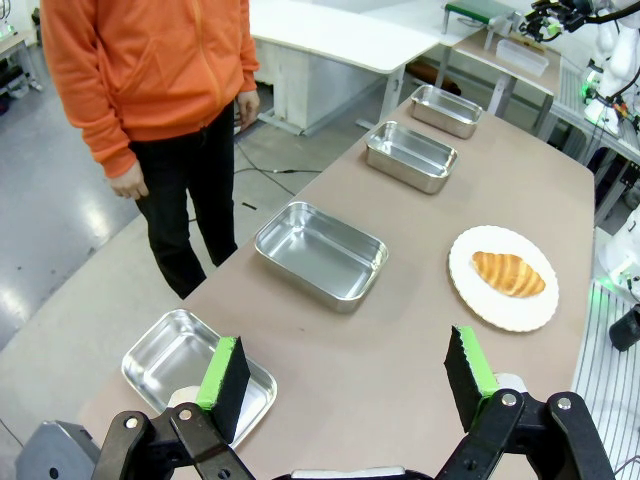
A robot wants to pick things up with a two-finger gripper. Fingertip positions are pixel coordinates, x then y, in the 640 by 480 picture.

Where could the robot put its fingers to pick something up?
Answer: [[284, 295], [306, 273]]

